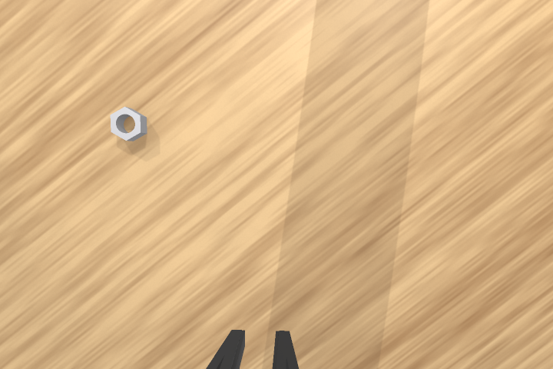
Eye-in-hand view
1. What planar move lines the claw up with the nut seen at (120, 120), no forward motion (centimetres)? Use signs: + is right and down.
[-8.4, -8.7]
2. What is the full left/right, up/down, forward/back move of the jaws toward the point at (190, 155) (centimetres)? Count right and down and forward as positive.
[-4.8, -6.8, 7.5]
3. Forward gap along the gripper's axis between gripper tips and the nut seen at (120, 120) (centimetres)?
6.9
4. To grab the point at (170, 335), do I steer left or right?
left
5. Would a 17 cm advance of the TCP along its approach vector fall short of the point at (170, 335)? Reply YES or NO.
NO
